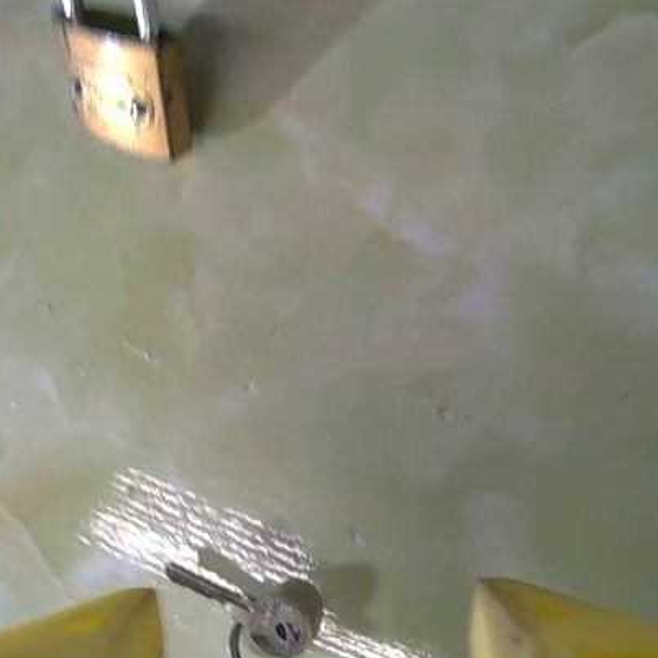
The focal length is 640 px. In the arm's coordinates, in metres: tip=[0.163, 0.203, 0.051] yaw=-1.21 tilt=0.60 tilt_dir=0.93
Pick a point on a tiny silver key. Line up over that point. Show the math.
Tiny silver key: at (260, 609)
Going straight down, the gripper lands at: (384, 552)
Gap right in the picture ≈ -0.027 m
Gap up in the picture ≈ -0.013 m
Picture right, in the arm's axes = (cos(yaw), sin(yaw)) = (cos(-1.21), sin(-1.21)) = (0.353, -0.936)
Picture up, in the arm's axes = (-sin(yaw), cos(yaw)) = (0.936, 0.353)
Move = gap right × picture right + gap up × picture up = -0.027 × (0.353, -0.936) + (-0.013) × (0.936, 0.353) = (-0.022, 0.021) m
Goal = tip + move = (0.163, 0.203) + (-0.022, 0.021) = (0.141, 0.224) m
Length of the move = √((-0.022)² + 0.021²) = 0.030 m
Lined up before moving (within 0.02 m)? 0.030 ≥ 0.02, so no
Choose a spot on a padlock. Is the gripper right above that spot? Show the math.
Padlock: at (125, 94)
Going straight down, the gripper lands at: (384, 552)
Gap right in the picture ≈ -0.046 m
Gap up in the picture ≈ 0.096 m
Picture right, in the arm's axes = (cos(yaw), sin(yaw)) = (cos(-1.21), sin(-1.21)) = (0.353, -0.936)
Picture up, in the arm's axes = (-sin(yaw), cos(yaw)) = (0.936, 0.353)
Move = gap right × picture right + gap up × picture up = -0.046 × (0.353, -0.936) + 0.096 × (0.936, 0.353) = (0.074, 0.077) m
Goal = tip + move = (0.163, 0.203) + (0.074, 0.077) = (0.237, 0.280) m
Length of the move = √(0.074² + 0.077²) = 0.107 m
Lined up (within 0.02 m)? 0.107 ≥ 0.02, so no
